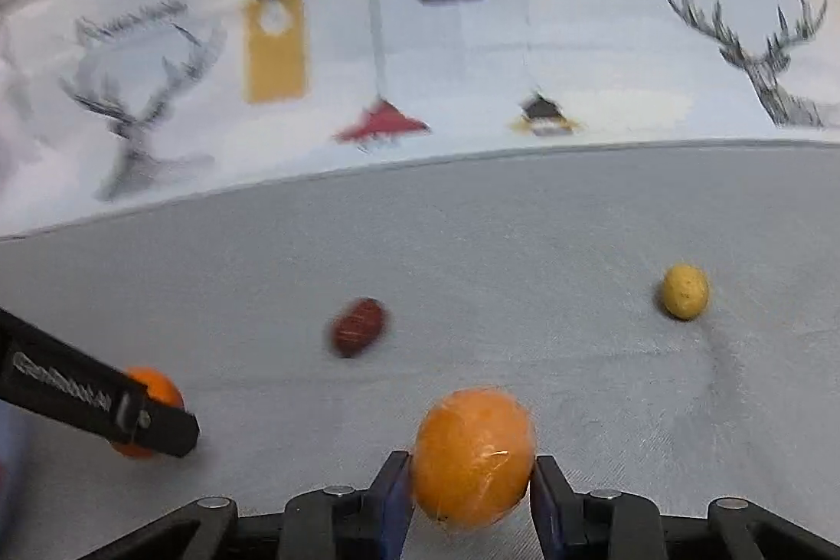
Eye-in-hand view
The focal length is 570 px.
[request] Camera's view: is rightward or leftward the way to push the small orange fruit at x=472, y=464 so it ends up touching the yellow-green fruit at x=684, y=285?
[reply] rightward
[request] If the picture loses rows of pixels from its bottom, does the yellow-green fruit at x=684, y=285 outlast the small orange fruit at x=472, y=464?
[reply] yes
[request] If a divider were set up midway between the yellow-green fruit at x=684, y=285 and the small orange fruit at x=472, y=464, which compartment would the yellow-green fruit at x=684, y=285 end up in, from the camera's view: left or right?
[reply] right
